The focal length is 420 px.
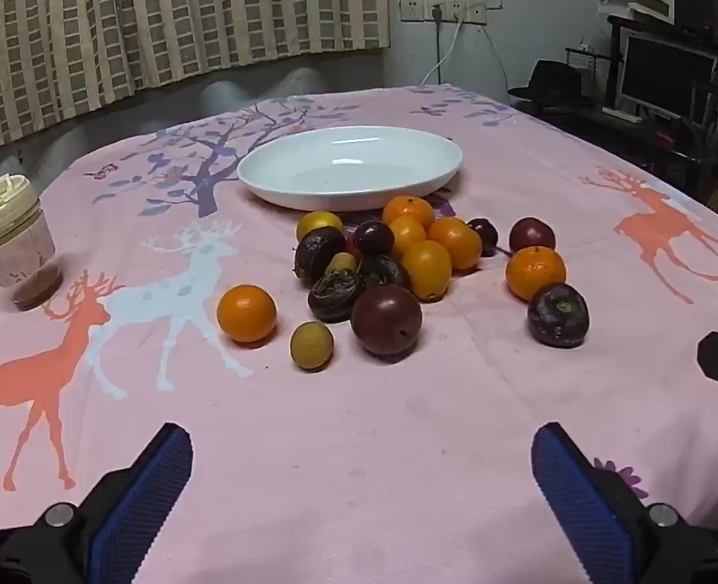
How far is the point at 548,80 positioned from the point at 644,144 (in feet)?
1.49

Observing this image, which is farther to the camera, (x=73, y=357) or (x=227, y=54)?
(x=227, y=54)

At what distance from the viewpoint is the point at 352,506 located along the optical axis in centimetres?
16.8

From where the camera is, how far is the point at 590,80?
133.3 cm

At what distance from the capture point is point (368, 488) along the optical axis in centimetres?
17.5

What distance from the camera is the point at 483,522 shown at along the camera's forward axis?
0.15 meters

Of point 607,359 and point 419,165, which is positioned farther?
point 419,165

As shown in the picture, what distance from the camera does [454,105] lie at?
772 mm

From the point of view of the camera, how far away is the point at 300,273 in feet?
0.99

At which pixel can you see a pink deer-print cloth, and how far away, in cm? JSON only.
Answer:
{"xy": [366, 509], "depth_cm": 16.6}

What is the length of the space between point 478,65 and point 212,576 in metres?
1.64

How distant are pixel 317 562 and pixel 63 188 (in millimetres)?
730

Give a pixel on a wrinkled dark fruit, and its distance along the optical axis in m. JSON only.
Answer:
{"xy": [558, 315], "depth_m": 0.239}

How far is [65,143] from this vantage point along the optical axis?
3.460ft

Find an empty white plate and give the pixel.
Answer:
[258,176]

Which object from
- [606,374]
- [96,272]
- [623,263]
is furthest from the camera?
[96,272]

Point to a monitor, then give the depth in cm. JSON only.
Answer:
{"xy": [667, 73], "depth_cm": 107.1}

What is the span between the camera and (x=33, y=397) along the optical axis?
0.23 m

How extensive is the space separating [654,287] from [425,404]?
22.6 centimetres

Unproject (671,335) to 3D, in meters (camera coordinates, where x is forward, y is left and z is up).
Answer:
(0.235, -0.223, -0.028)

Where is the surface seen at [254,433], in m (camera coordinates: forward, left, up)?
(0.208, 0.056, -0.075)

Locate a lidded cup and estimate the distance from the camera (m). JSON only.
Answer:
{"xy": [11, 240], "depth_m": 0.282}
